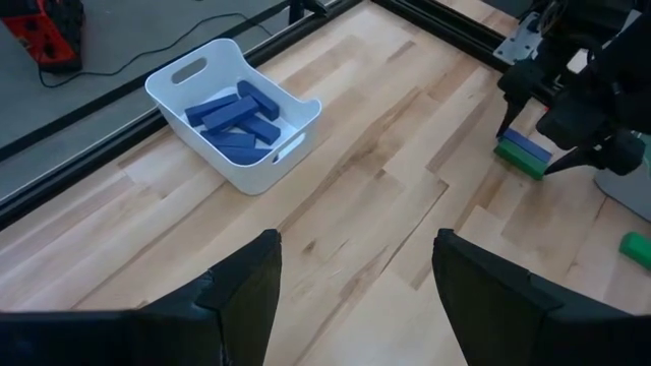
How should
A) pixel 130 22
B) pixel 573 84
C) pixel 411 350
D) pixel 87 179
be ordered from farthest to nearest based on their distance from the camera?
pixel 130 22, pixel 87 179, pixel 573 84, pixel 411 350

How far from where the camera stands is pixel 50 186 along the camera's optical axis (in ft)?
1.299

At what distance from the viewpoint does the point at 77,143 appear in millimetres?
1435

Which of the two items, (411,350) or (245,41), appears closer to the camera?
(411,350)

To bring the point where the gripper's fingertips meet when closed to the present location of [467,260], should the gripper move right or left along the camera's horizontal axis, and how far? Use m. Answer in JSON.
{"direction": "right", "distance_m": 0.025}

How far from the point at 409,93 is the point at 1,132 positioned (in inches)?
70.88

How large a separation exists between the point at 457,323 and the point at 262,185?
1.137 ft

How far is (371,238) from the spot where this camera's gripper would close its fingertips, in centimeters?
30.6

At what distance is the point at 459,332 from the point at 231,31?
215.1 centimetres

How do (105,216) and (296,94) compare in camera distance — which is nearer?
(105,216)

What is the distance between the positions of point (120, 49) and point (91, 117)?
0.489m

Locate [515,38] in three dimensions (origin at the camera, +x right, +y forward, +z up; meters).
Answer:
(0.350, 0.611, 0.278)

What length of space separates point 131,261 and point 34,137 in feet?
5.038

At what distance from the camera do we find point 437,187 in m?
0.455

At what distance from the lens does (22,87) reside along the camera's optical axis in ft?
5.136

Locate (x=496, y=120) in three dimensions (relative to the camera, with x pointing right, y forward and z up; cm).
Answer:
(27.2, 52.9, 10.6)

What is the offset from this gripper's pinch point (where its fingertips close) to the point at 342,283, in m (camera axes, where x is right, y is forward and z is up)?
(0.006, 0.269, -0.092)

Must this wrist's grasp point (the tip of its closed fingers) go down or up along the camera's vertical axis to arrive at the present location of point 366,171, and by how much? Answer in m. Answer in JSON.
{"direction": "up", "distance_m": 0.040}

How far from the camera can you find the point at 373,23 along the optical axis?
0.635 metres

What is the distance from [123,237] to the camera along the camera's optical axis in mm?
384

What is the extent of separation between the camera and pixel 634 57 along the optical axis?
0.319 meters

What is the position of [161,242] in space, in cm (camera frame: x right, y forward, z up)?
(-19.6, 38.5, -6.6)

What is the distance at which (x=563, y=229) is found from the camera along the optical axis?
438 mm

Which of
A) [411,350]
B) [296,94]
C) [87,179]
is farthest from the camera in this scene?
[296,94]

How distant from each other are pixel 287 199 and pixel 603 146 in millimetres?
386

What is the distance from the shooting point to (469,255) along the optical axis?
0.083 m
